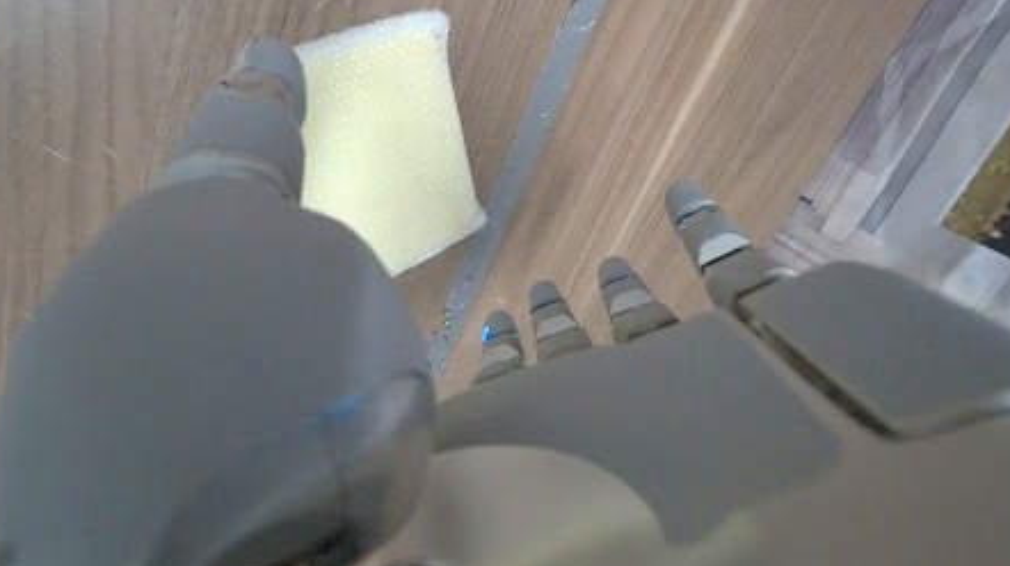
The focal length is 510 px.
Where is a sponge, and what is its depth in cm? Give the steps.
Position in the image: (385, 135)
Endpoints: (360, 26), (404, 271)
Apparent size = √((404 - 360)² + (271 - 26)²) = 249 px
Actual size ≈ 10.0 cm
Distance from the camera = focal length · actual size / apparent size = 510 · 10.0 / 249 = 20.5 cm
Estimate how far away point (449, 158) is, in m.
0.217
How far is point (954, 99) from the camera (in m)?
0.328
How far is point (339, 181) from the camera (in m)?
0.202
